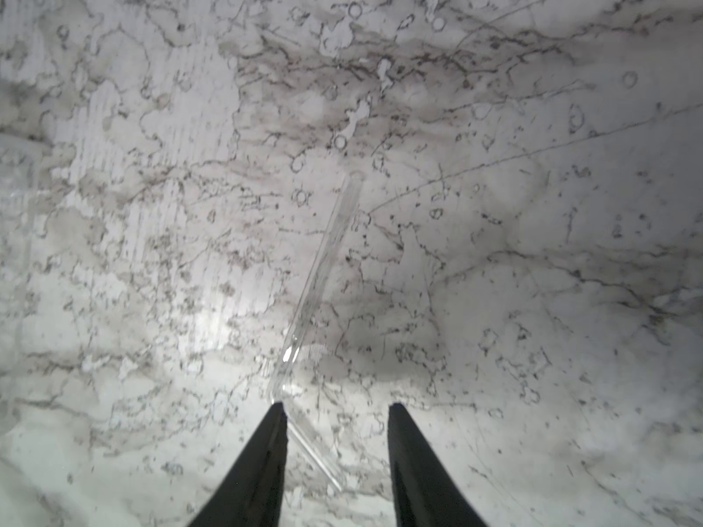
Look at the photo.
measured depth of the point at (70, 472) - 0.146 m
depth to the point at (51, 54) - 0.118 m
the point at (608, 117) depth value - 0.117 m
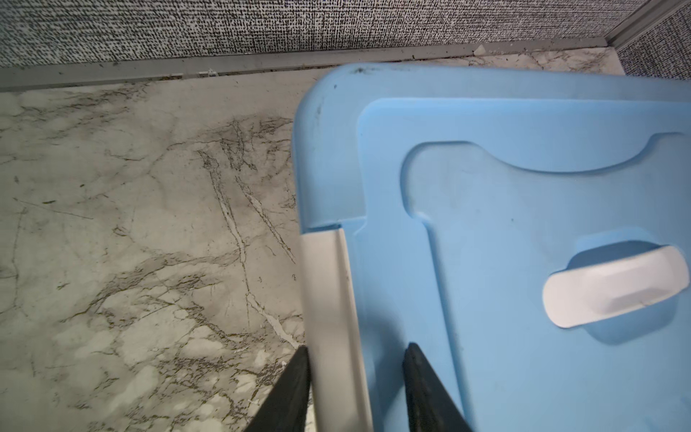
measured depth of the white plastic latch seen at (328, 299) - 0.084 m
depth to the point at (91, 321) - 0.209 m
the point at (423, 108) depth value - 0.119 m
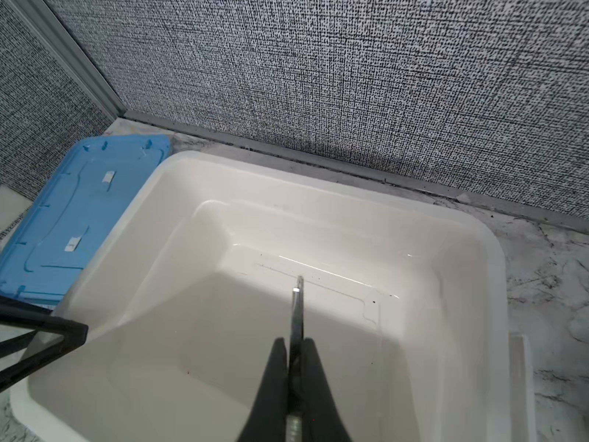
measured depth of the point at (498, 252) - 0.188 m
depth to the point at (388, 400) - 0.292 m
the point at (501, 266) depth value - 0.183 m
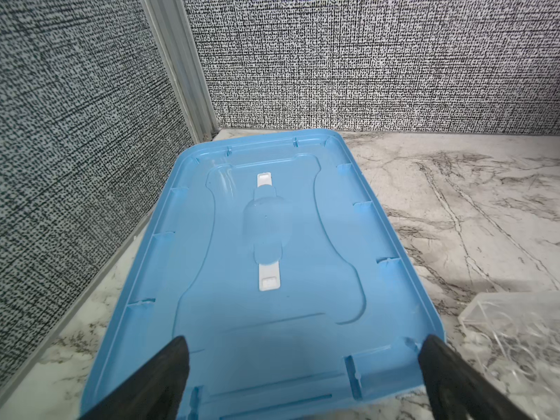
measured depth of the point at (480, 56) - 0.333 m
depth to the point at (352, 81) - 0.397 m
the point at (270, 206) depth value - 0.278 m
